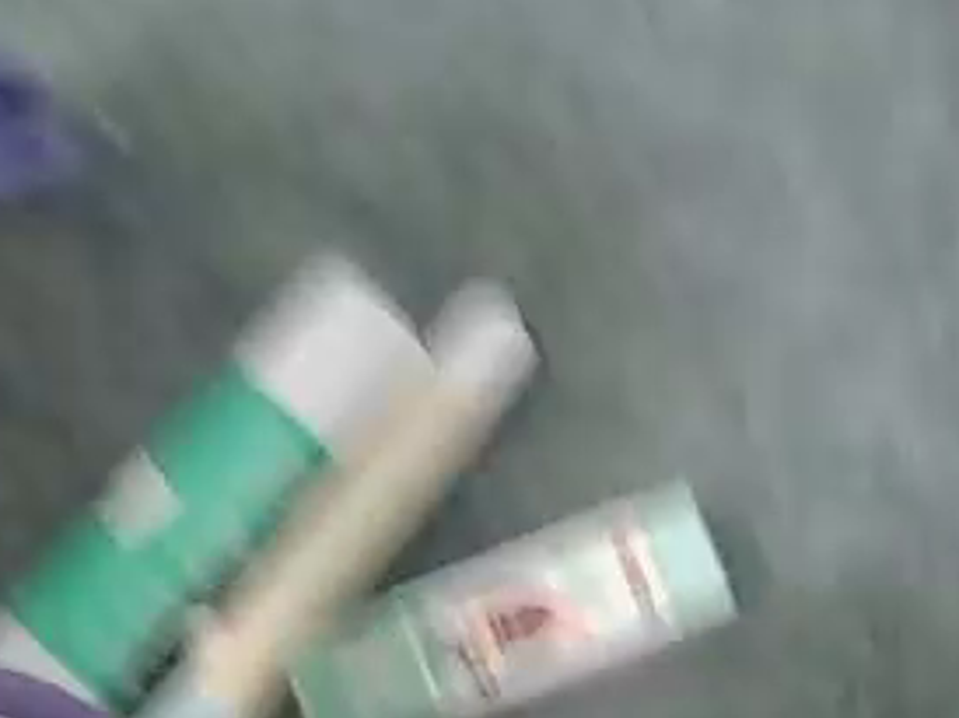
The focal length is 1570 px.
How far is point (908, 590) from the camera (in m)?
0.22
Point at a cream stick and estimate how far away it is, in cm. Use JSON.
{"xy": [358, 502], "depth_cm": 22.3}
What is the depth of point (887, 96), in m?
0.24
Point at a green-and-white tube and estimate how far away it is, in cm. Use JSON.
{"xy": [187, 509], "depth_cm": 21.9}
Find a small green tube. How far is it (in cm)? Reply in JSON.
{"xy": [516, 628], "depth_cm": 20.6}
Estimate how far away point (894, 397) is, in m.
0.23
